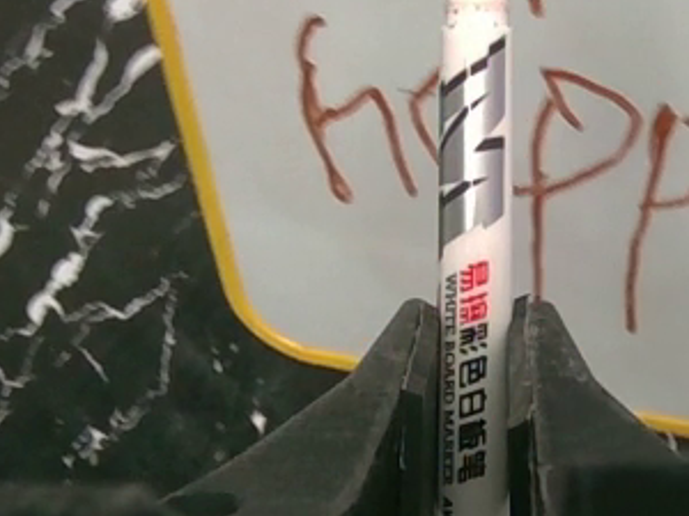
Need depth of the surface at x=380, y=306 from the camera. Reply in plain English.
Answer:
About 0.30m.
Which is farther out, the surface at x=230, y=113 or the surface at x=554, y=335? Reply in plain English.
Answer:
The surface at x=230, y=113 is further away.
Find the depth of the surface at x=198, y=56. Reply in plain English.
Answer:
Estimated at 0.26m.
Does the surface at x=221, y=120 or the surface at x=12, y=83 sit farther from the camera? Reply in plain English.
Answer:
The surface at x=12, y=83, it's more distant.
From the camera, how far is the surface at x=448, y=205? Reply in plain English.
Answer:
Somewhere near 0.14m.
Distance of the surface at x=12, y=83 relative to the surface at x=198, y=56? Reply in plain English.
Answer:
Straight line: 0.18m.
